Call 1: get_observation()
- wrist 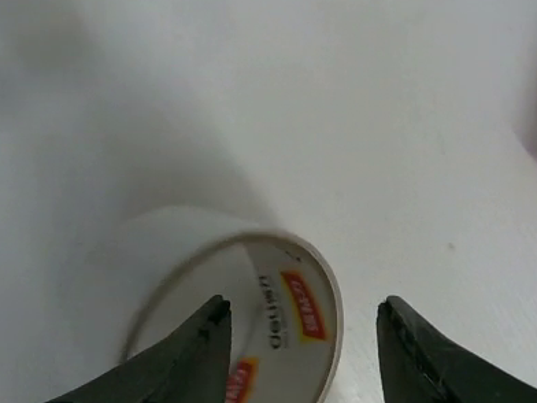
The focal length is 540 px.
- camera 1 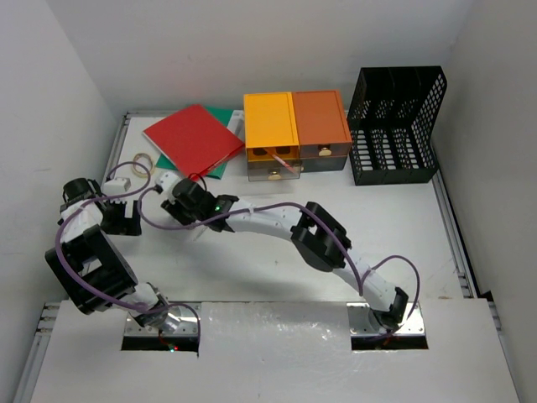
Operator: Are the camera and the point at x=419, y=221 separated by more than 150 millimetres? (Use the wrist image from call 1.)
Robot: yes
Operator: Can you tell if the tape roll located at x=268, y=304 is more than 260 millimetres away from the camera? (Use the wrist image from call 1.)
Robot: no
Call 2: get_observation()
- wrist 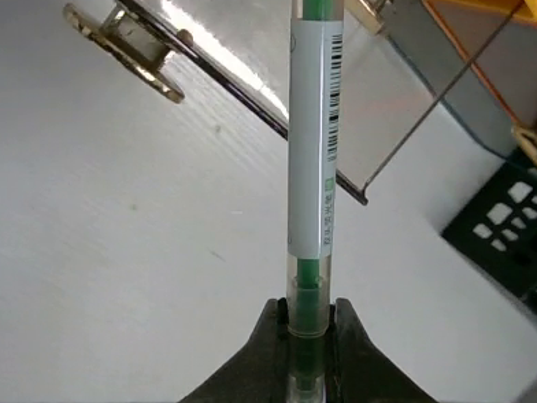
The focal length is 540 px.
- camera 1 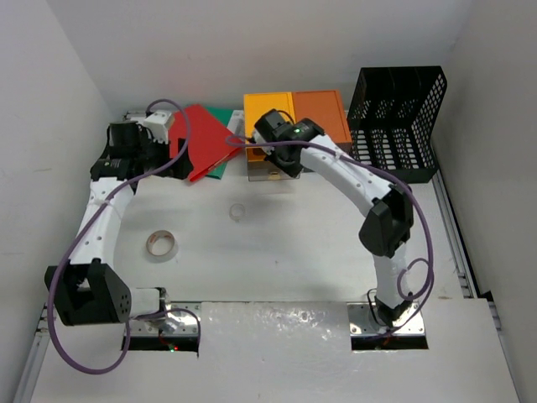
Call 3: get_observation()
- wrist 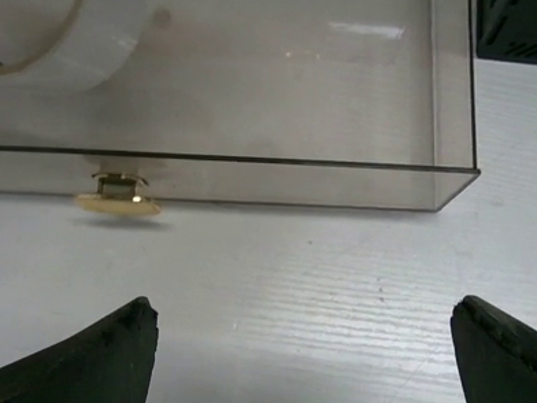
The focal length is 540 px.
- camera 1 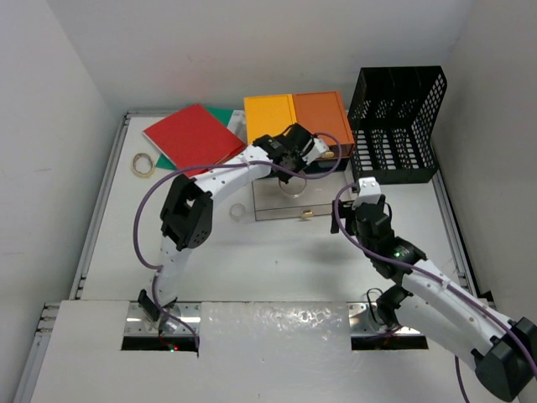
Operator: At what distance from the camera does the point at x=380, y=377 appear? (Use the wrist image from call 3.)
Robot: 262 millimetres
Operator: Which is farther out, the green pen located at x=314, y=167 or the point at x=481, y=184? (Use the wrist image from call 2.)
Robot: the point at x=481, y=184
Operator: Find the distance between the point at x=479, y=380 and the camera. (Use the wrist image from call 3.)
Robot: 122 millimetres
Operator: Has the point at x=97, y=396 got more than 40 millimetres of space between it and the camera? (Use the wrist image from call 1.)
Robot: yes
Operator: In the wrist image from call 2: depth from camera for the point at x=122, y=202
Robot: 306 millimetres
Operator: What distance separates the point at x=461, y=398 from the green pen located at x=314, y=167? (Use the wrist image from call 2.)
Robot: 487 millimetres
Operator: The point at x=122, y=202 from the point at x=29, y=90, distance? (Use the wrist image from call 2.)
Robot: 74 millimetres
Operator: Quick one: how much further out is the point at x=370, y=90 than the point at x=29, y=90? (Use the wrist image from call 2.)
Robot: 63 millimetres
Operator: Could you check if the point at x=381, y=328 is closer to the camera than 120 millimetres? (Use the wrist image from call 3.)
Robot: no
